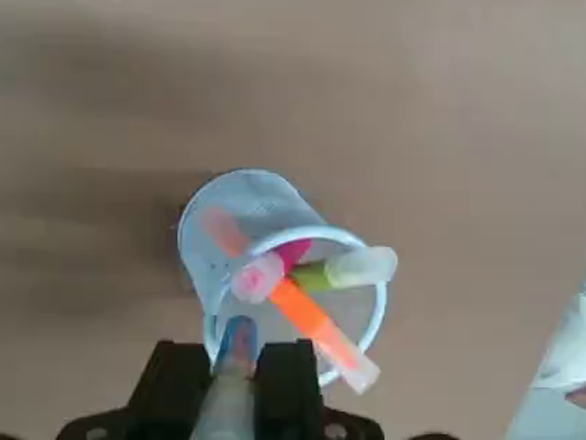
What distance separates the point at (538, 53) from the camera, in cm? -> About 36 centimeters
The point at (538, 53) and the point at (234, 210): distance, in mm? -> About 232 millimeters
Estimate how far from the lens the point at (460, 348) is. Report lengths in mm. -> About 452 millimeters
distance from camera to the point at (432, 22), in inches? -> About 13 inches
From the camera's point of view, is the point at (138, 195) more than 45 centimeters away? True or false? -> False
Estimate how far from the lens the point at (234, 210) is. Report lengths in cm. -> About 29 centimeters
